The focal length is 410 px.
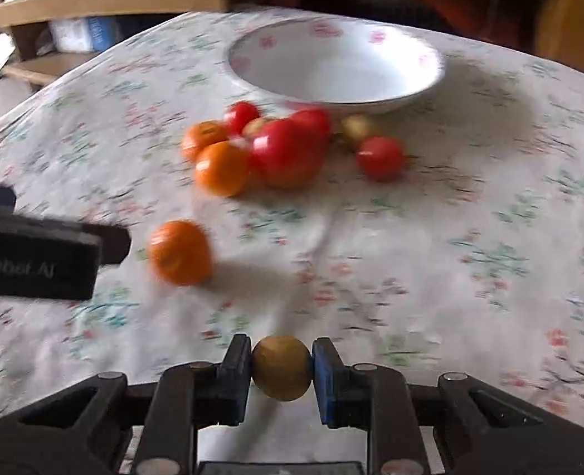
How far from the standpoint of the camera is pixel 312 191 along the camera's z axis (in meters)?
0.248

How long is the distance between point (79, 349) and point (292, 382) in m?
0.120

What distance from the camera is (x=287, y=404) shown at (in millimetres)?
161

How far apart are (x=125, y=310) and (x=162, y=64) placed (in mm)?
275

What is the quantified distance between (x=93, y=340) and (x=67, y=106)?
0.783 feet

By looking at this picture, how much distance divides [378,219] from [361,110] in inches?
3.16

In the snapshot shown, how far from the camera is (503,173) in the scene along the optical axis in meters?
0.253

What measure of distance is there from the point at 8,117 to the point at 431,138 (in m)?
0.369

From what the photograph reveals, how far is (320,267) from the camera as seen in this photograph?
210 mm

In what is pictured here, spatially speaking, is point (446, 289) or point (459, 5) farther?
point (459, 5)

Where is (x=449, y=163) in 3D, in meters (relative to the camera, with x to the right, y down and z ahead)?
(0.106, -0.050, 0.262)

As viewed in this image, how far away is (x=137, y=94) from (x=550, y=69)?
418 millimetres

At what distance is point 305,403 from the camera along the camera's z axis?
0.161 meters

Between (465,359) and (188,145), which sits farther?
(188,145)

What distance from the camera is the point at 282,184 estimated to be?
24.0cm

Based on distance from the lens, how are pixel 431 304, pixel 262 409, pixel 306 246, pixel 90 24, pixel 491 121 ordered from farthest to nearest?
pixel 90 24, pixel 491 121, pixel 306 246, pixel 431 304, pixel 262 409

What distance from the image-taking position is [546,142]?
272 millimetres

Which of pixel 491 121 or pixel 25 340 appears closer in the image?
pixel 25 340

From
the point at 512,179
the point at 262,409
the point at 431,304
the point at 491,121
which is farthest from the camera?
the point at 491,121

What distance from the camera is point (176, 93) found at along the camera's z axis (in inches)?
13.08

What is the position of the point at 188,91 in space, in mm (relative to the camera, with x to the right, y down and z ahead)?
(-89, -126, 334)

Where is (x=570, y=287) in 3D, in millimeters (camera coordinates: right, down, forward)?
(151, 26, 187)

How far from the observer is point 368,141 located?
24.9 centimetres
